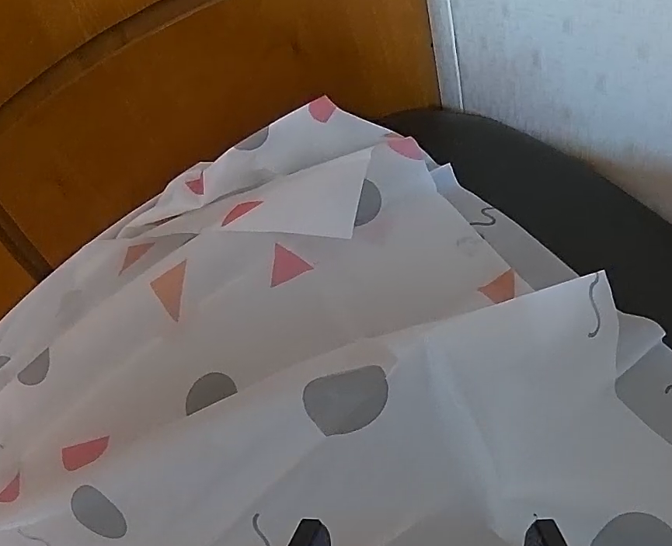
The point at column 175, row 544 — depth? Round it.
18 cm
The point at column 440, row 0 — depth? Round it.
38 cm
The point at column 282, row 450 — depth? Round it.
16 cm
The point at column 293, row 404 — depth? Round it.
16 cm
The point at column 242, row 287 — depth? Round it.
27 cm
The point at column 500, row 406 — depth? Round it.
14 cm
How far off is the point at column 520, row 157 from whoever took this picture? Round it.
32 cm
